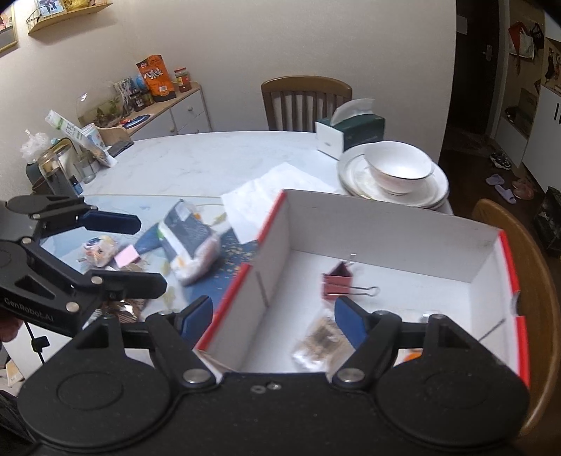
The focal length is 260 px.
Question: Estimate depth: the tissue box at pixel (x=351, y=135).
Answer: The tissue box at pixel (x=351, y=135) sits about 493 mm away.

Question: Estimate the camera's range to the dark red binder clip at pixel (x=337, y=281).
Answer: The depth is 286 mm.

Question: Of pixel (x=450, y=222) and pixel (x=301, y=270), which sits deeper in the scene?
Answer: Pixel (x=301, y=270) sits farther back.

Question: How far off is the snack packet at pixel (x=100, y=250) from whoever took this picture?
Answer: Close to 376 mm.

